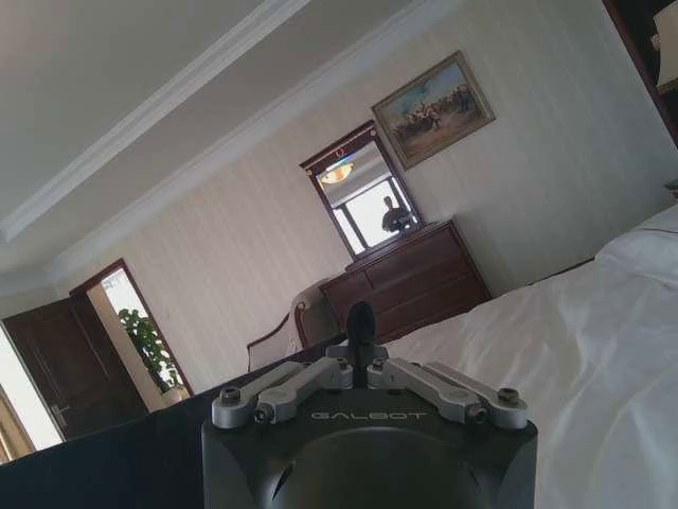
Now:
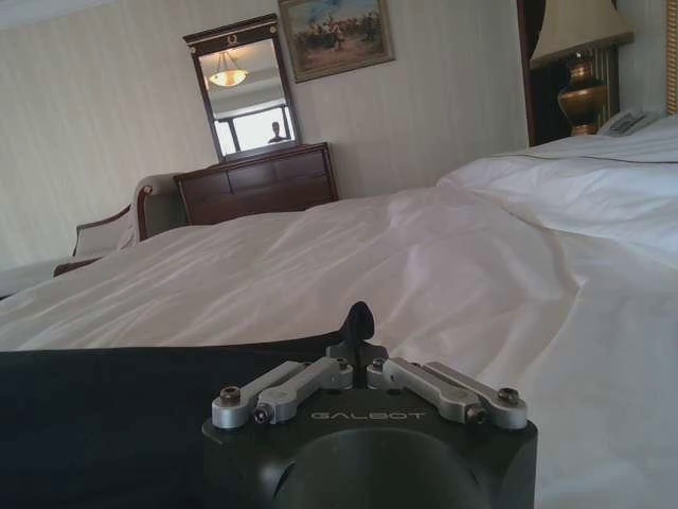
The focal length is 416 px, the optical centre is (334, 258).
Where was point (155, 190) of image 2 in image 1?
[307, 304]
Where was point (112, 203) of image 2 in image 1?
[271, 319]
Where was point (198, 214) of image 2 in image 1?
[348, 315]
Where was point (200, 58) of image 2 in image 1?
[317, 176]
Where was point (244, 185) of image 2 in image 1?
[382, 278]
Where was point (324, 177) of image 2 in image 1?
[458, 253]
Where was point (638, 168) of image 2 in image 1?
out of view
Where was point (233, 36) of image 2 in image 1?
[340, 150]
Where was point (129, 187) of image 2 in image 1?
[283, 303]
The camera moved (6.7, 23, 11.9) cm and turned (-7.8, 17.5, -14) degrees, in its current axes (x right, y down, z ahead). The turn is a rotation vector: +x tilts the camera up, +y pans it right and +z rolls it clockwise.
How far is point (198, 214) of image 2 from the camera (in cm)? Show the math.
In image 1: (348, 315)
Lens distortion: small
Corrected for the turn = (348, 315) rotated by (7.8, -17.5, 14) degrees = (212, 245)
Parallax in y = 245 - 214 = 31 px
Pixels from centre = 245 - 258 = -13 px
Depth = (focal length * move down - pixels from centre * move ahead) / parallax = (416 * 23 - (-13) * 11.9) / 31 = (9568 - (-154.7)) / 31 = 9722.7 / 31 = 313.6 cm
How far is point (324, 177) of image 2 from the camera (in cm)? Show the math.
In image 1: (458, 253)
Lens distortion: small
Corrected for the turn = (458, 253) rotated by (7.8, -17.5, 14) degrees = (333, 211)
Parallax in y = 211 - 177 = 34 px
Pixels from centre = 211 - 258 = -47 px
Depth = (focal length * move down - pixels from centre * move ahead) / parallax = (416 * 23 - (-47) * 11.9) / 34 = (9568 - (-559.3)) / 34 = 10127.3 / 34 = 297.9 cm
